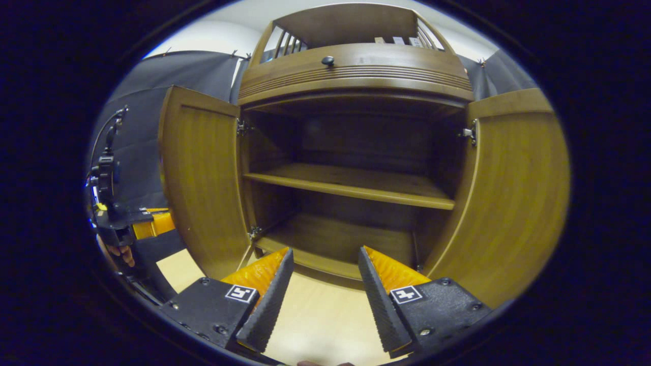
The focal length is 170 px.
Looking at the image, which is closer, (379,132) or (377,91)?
(377,91)

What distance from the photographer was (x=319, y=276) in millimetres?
483

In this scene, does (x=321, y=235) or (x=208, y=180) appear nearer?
(x=208, y=180)

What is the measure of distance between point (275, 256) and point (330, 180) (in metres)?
0.30

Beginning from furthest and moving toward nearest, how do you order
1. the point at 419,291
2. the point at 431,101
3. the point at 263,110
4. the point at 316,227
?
the point at 316,227 > the point at 263,110 > the point at 431,101 > the point at 419,291

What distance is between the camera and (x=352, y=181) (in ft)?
1.31

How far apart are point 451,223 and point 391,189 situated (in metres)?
0.16

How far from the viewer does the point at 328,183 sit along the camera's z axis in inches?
14.77

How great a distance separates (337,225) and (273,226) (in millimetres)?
262

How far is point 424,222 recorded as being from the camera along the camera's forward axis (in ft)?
1.51

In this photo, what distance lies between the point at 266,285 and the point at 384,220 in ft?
2.05

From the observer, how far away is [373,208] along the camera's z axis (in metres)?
0.64

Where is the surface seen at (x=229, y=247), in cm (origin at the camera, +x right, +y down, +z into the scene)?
(-27.3, 19.3, 37.2)

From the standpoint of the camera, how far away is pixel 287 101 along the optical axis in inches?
12.33

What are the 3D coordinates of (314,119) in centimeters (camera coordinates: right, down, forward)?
(-4.5, -29.2, 57.0)

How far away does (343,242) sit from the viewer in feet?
1.82

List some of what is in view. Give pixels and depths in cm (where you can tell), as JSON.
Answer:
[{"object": "drawer knob", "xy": [328, 61]}, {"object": "bare bottom board", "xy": [335, 239], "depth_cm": 57.5}, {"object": "brown wooden shoe cabinet", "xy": [356, 76], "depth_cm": 23.2}]

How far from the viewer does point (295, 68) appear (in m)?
0.26
